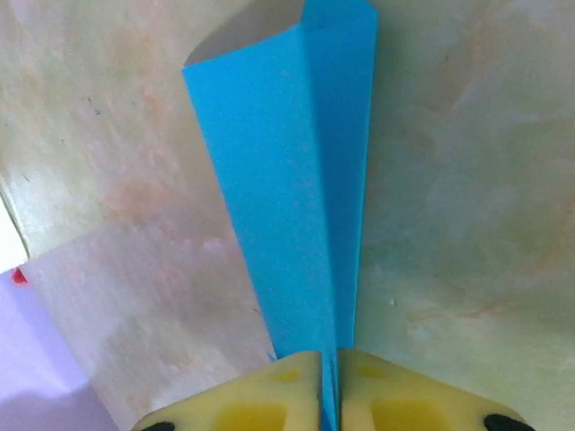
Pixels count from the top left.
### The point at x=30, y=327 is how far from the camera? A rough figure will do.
Around 68 centimetres.

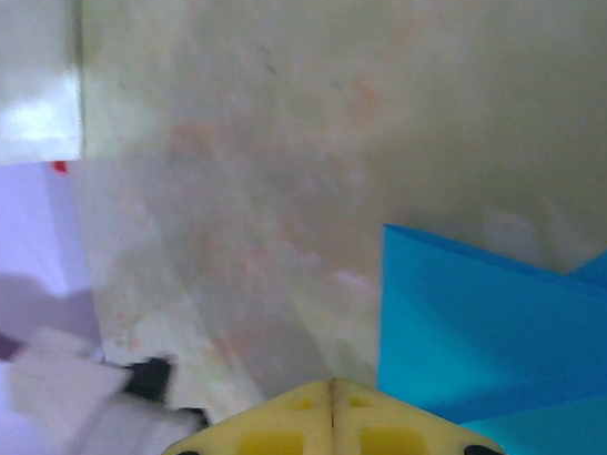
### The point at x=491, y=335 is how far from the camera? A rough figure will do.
Around 10 centimetres.

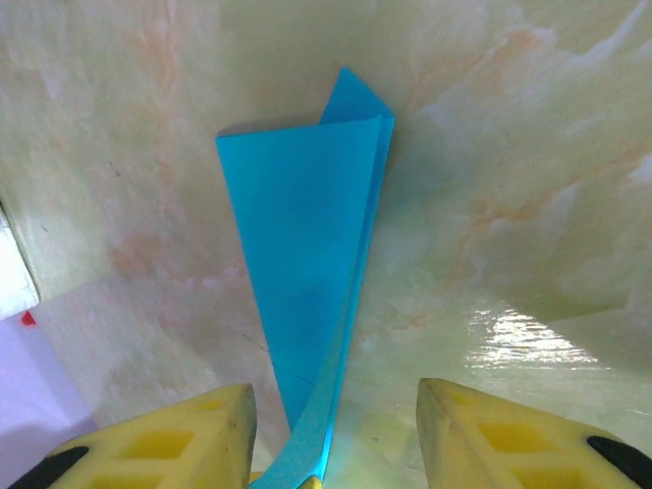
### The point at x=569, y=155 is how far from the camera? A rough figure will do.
Around 8 centimetres.

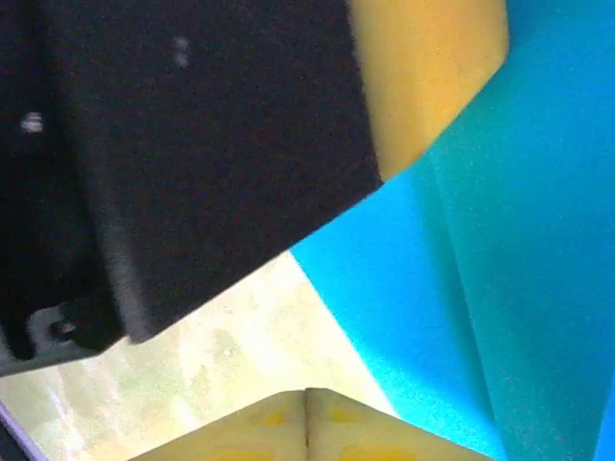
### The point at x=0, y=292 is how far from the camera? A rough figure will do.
Around 6 centimetres.

